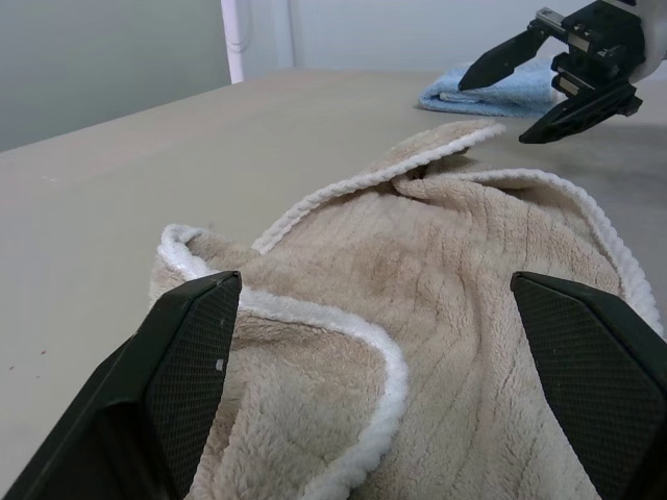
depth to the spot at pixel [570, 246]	20.0 cm
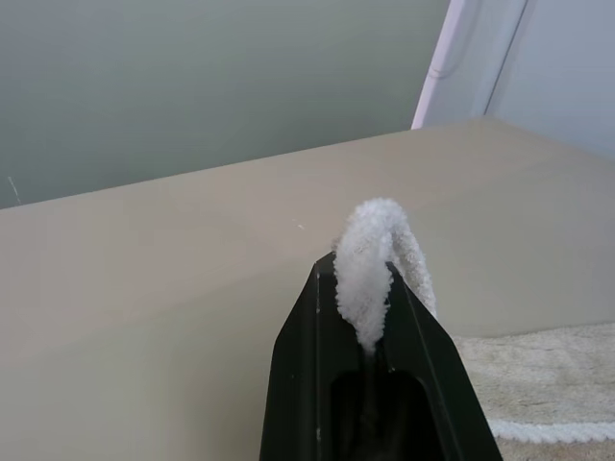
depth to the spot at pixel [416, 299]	7.1 cm
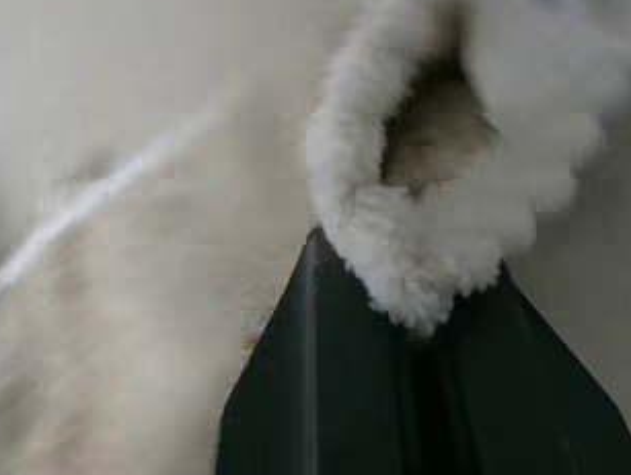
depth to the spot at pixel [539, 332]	7.0 cm
